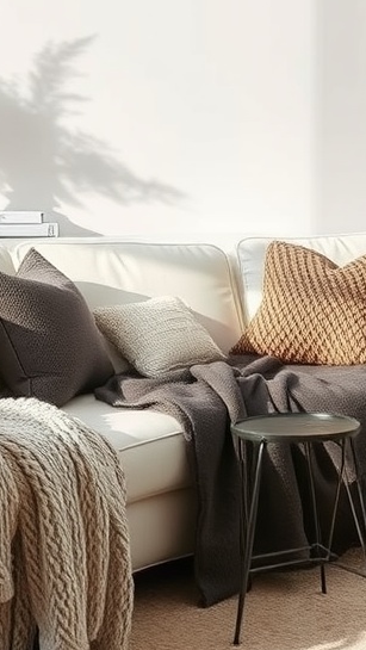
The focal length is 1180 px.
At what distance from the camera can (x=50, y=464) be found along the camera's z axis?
2309mm

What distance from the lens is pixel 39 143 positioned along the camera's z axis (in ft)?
13.3

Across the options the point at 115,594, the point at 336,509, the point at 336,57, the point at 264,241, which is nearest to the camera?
the point at 115,594

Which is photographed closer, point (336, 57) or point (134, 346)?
point (134, 346)

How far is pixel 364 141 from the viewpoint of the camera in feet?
15.2

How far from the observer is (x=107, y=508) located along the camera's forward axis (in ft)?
7.86

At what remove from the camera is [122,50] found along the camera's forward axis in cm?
416

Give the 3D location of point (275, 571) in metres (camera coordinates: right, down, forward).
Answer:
(0.23, 0.61, 2.99)

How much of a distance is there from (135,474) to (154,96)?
6.49 ft

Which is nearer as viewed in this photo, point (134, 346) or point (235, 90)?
point (134, 346)

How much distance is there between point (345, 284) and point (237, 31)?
4.39 ft

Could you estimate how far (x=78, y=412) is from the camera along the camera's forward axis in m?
2.88

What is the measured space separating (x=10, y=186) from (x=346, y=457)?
1.65m

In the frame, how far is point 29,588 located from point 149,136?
2.27 metres

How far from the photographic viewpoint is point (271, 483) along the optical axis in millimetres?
2897

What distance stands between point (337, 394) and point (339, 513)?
1.00ft

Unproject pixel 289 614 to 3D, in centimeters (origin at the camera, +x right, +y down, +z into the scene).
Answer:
(24, 65, 271)

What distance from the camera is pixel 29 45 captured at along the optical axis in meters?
4.00

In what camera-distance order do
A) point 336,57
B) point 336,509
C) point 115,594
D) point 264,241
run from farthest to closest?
point 336,57 → point 264,241 → point 336,509 → point 115,594

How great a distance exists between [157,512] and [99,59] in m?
1.95

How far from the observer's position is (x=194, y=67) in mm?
4285

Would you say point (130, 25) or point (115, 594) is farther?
point (130, 25)

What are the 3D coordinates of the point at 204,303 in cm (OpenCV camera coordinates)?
(6, -7, 360)
